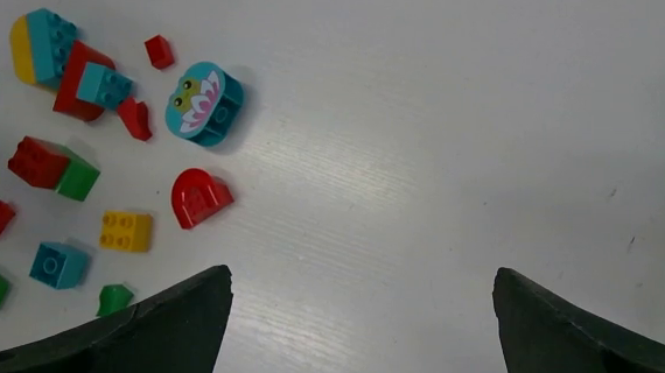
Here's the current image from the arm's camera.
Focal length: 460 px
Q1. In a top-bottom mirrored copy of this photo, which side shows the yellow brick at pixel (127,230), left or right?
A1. left

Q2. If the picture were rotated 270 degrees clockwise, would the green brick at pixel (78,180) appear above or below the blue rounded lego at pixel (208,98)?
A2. below

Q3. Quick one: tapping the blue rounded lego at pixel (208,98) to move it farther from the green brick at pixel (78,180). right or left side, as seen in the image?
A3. left

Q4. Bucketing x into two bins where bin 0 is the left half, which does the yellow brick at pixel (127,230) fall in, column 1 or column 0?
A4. column 0

